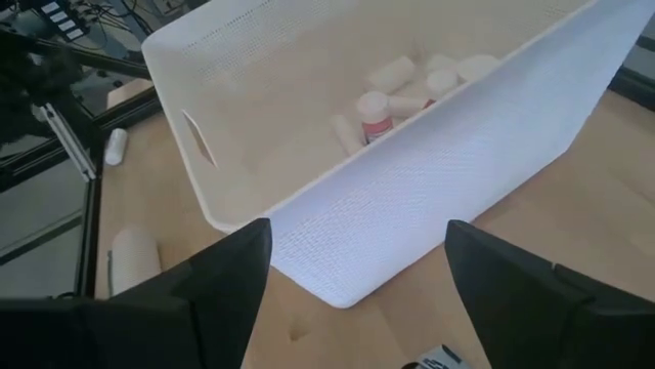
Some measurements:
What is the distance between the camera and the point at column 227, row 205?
The point at column 227, row 205 sits 0.20 metres from the camera.

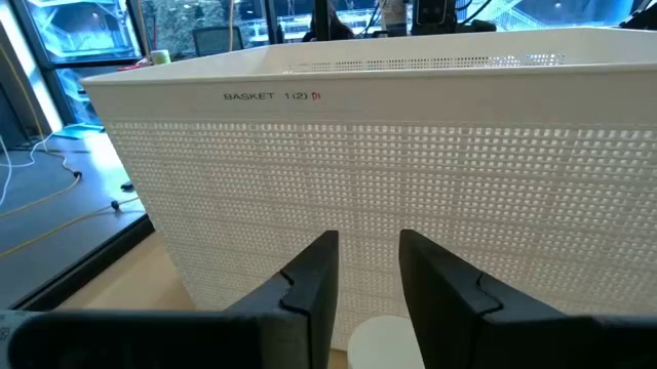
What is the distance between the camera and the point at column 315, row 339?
The point at column 315, row 339 sits 0.07 metres from the camera.

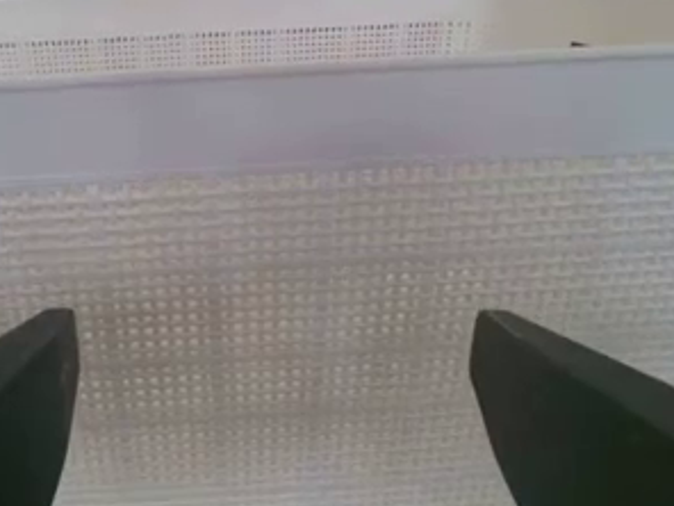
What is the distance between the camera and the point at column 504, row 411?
The point at column 504, row 411 sits 0.10 metres from the camera.

